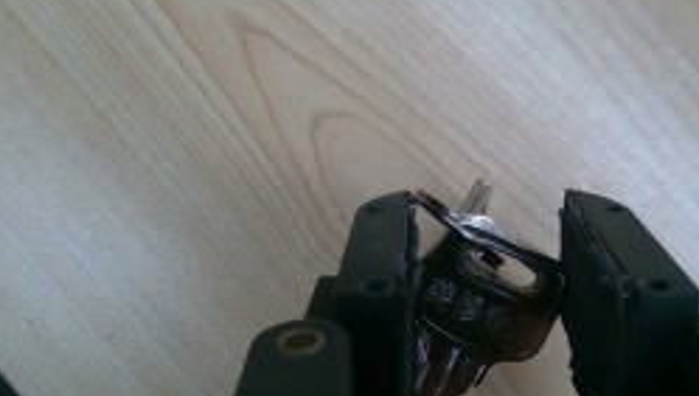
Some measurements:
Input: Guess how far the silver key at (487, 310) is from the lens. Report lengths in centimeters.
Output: 10.0
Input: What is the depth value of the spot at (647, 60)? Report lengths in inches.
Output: 5.5
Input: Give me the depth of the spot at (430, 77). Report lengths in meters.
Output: 0.147
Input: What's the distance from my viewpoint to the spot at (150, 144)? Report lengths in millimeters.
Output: 156
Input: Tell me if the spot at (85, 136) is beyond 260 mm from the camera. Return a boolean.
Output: False
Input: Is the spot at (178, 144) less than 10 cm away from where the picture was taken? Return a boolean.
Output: False
